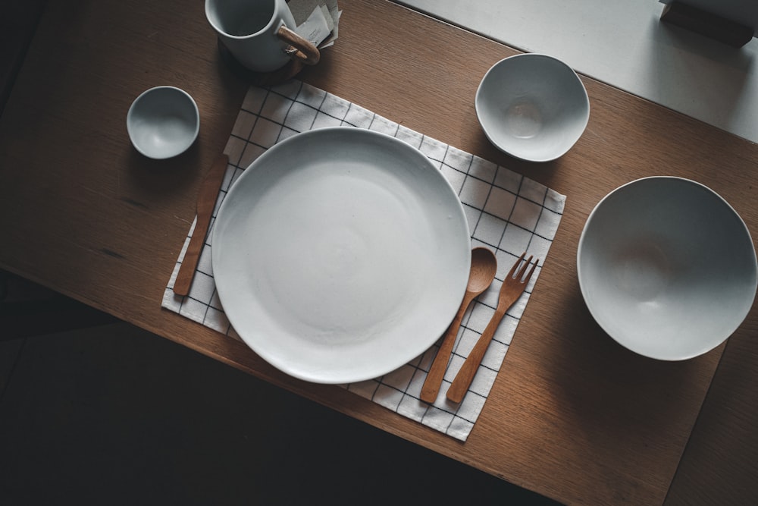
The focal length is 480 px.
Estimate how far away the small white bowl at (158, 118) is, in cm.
72.4
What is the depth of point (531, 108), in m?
0.719
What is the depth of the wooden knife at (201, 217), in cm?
70.6
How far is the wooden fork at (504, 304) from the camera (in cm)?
69.8
